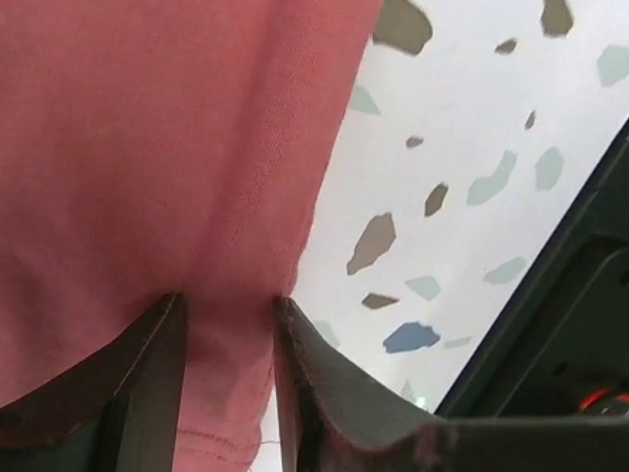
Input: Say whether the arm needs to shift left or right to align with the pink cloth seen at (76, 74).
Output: left
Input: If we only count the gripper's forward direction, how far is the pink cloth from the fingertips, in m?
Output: 0.023
